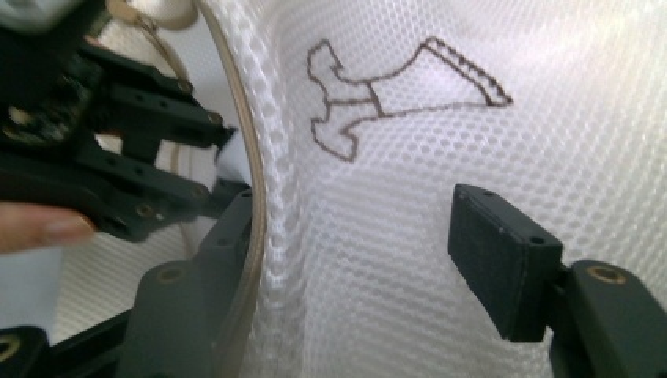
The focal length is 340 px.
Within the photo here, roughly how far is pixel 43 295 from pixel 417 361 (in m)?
0.224

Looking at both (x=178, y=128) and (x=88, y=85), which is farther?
(x=178, y=128)

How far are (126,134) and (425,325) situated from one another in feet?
0.528

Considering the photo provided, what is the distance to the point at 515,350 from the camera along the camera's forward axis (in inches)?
3.85

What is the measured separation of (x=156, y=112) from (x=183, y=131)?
0.016 m

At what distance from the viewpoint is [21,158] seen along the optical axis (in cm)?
11.9

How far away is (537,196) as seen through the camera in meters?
0.119

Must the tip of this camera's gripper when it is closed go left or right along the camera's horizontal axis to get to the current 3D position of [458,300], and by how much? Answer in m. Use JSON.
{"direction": "right", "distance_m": 0.031}

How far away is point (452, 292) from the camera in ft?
0.362

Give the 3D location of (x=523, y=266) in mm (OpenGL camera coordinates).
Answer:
(40, -17, -72)

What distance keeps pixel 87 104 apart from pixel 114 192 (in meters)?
0.039

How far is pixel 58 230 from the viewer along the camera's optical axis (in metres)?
0.128

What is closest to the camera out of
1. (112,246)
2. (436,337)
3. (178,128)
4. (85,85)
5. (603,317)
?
(603,317)

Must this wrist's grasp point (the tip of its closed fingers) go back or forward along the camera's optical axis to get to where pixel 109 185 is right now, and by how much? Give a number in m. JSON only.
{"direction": "forward", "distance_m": 0.024}

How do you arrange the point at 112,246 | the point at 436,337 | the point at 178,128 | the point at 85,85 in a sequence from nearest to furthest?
the point at 436,337 < the point at 85,85 < the point at 178,128 < the point at 112,246

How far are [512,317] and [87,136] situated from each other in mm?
160

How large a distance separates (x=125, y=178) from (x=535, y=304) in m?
0.146

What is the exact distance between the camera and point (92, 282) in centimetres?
19.2

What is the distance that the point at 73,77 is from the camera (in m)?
0.139

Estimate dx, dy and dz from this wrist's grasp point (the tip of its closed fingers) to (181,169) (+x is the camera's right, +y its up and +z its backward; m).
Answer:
(-0.107, 0.019, -0.108)

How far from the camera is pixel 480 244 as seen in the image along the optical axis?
89 millimetres

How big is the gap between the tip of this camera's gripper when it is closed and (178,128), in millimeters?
113

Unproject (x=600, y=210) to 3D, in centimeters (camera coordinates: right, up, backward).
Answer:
(8.9, -0.7, -11.3)

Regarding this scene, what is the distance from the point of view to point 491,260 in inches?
3.31

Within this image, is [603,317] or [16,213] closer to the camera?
[603,317]

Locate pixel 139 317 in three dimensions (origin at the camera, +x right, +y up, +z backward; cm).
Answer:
(-3.1, -2.1, -5.5)

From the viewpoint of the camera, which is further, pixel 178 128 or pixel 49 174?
pixel 178 128
